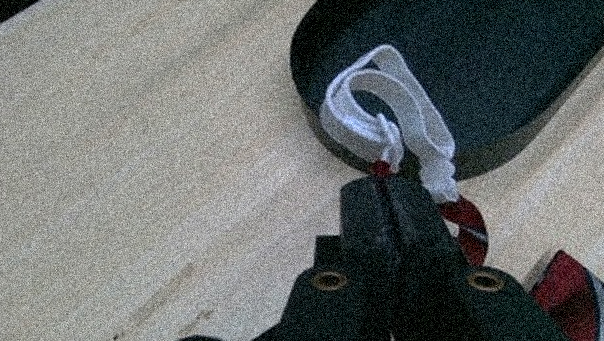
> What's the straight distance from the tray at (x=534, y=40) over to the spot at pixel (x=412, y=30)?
That's roughly 76 millimetres.
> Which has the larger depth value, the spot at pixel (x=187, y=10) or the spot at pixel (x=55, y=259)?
My answer is the spot at pixel (x=187, y=10).
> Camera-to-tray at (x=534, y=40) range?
256 millimetres or so.
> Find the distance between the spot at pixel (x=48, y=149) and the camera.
Somewhere near 293 millimetres.
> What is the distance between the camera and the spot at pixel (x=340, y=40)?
I'd say 290 millimetres.
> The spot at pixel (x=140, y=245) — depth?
Roughly 239 millimetres from the viewpoint.
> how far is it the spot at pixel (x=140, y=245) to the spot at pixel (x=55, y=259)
Somewhere around 49 millimetres.
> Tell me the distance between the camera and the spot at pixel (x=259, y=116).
The camera is 270 millimetres from the spot at pixel (x=259, y=116).
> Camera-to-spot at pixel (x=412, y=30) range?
Approximately 281 millimetres.
